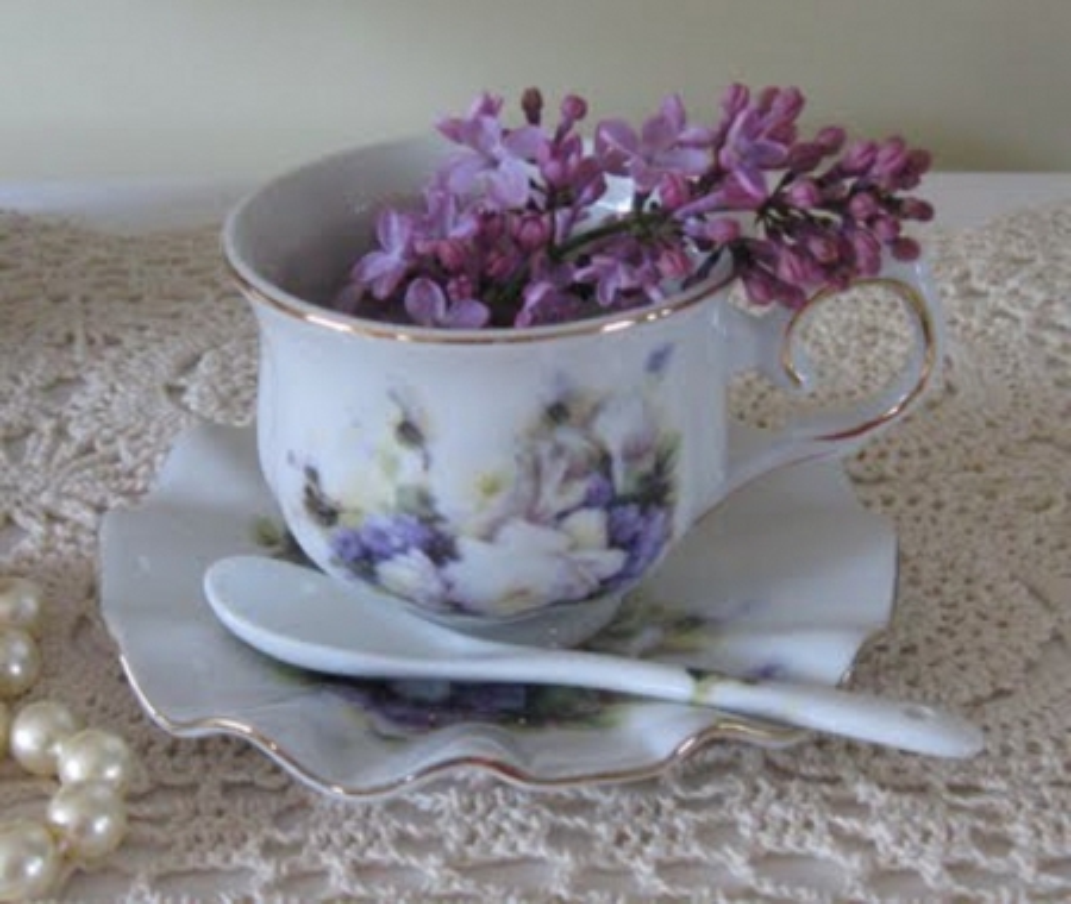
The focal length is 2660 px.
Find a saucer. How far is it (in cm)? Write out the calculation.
Location: (415, 733)
Edges: (122, 641), (886, 619)
Span in pixels = sqrt((886 - 122)^2 + (641 - 619)^2) = 764 px
Real span: about 13.8 cm
Distance = focal length * real span / span in pixels = 2660 * 13.8 / 764 = 48.0 cm
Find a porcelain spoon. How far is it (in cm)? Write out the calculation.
Location: (434, 650)
Edges: (213, 600), (976, 743)
Span in pixels = sqrt((976 - 213)^2 + (743 - 600)^2) = 776 px
Real span: about 13.7 cm
Distance = focal length * real span / span in pixels = 2660 * 13.7 / 776 = 47.0 cm
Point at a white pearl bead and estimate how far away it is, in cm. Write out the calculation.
Location: (89, 819)
Edges: (60, 788), (115, 848)
Span in pixels = sqrt((115 - 60)^2 + (848 - 788)^2) = 81 px
Real span: about 1.3 cm
Distance = focal length * real span / span in pixels = 2660 * 1.3 / 81 = 42.7 cm
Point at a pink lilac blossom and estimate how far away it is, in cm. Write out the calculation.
Location: (653, 243)
Edges: (353, 267), (919, 181)
Span in pixels = sqrt((919 - 353)^2 + (267 - 181)^2) = 572 px
Real span: about 9.7 cm
Distance = focal length * real span / span in pixels = 2660 * 9.7 / 572 = 45.1 cm
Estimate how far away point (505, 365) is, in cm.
43.9
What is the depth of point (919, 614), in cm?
49.8
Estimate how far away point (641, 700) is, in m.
0.459
